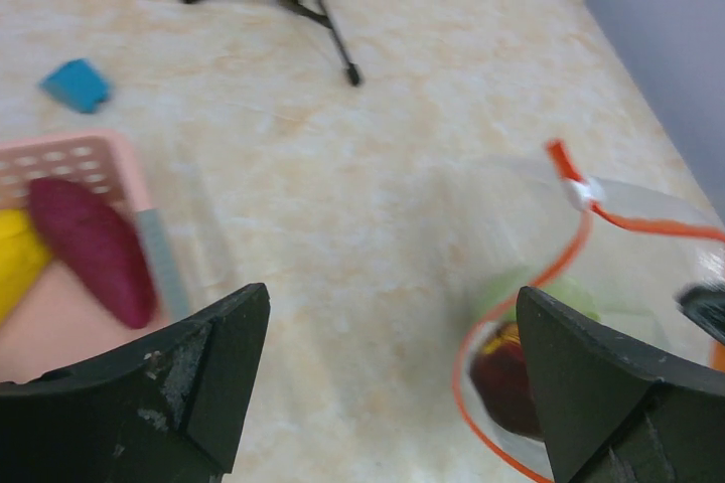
Can you confirm the pink basket seen at (59, 329) lies to the right of the end effector?
No.
how much further does the gripper need to advance to be level with the pink basket seen at (59, 329)
A rough figure will do.
About 0.06m.
